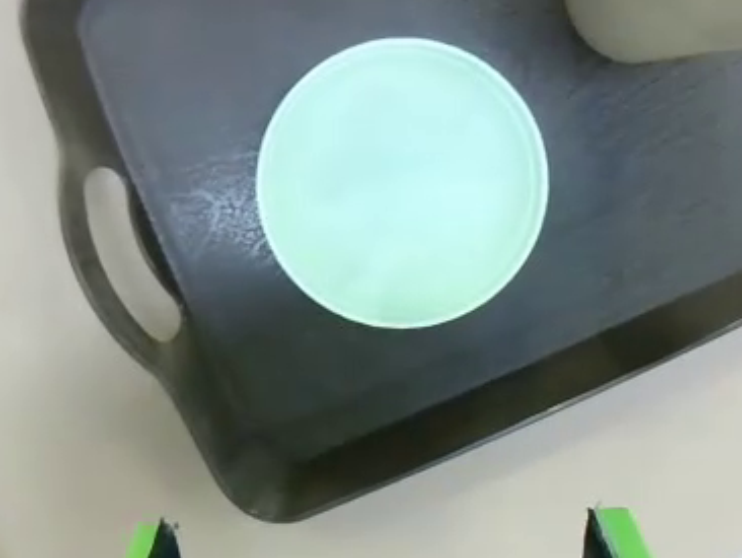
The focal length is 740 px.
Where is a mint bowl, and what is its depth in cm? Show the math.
Pixel: (404, 183)
Opposite edges: (256, 184), (548, 184)
Size in the image = 548 - 256 = 292 px
True size ≈ 11.4 cm
Depth = focal length * true size / size in the image = 740 * 11.4 / 292 = 28.9 cm
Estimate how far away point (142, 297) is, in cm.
32.7
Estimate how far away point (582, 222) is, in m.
0.349
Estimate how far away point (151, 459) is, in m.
0.347
